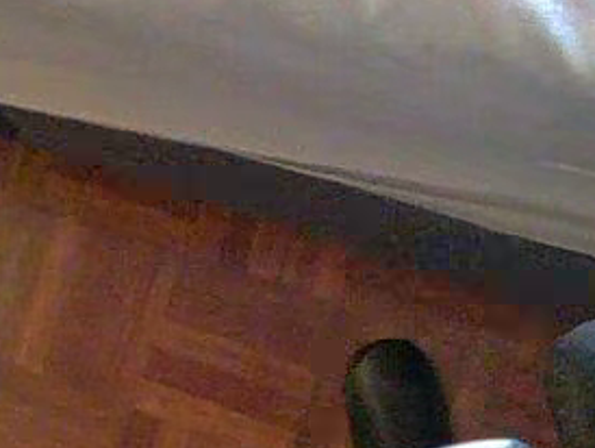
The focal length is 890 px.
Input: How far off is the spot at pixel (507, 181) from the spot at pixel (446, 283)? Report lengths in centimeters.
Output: ~31.8cm
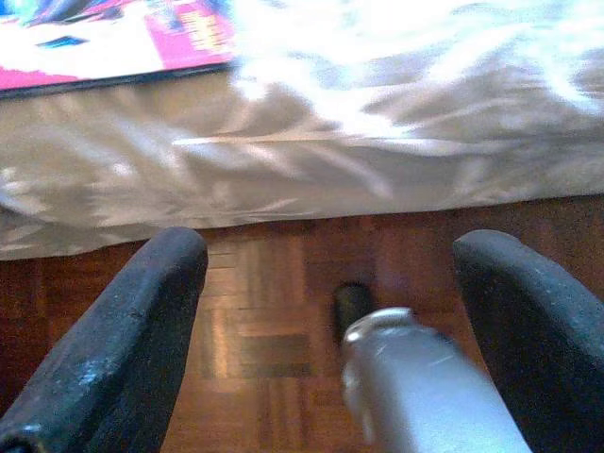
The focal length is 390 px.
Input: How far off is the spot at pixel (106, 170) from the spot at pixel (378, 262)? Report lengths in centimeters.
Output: ~47.3cm
